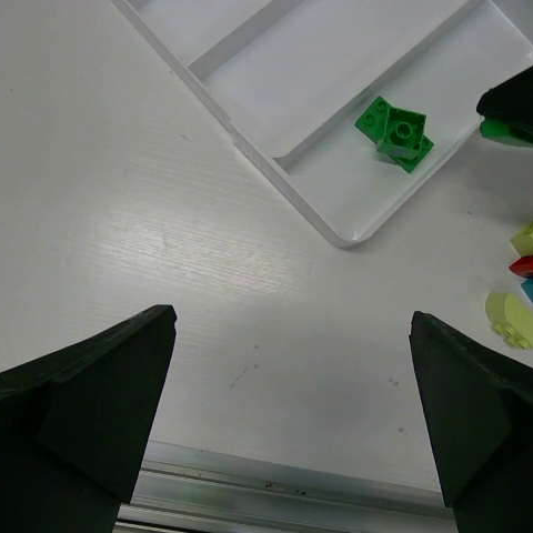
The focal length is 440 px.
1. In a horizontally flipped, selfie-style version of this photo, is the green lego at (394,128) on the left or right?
Left
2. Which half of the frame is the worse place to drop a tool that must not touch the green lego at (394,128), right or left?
Right
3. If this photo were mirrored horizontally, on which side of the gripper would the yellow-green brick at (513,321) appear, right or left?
Left
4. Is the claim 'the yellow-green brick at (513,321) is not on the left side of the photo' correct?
Yes
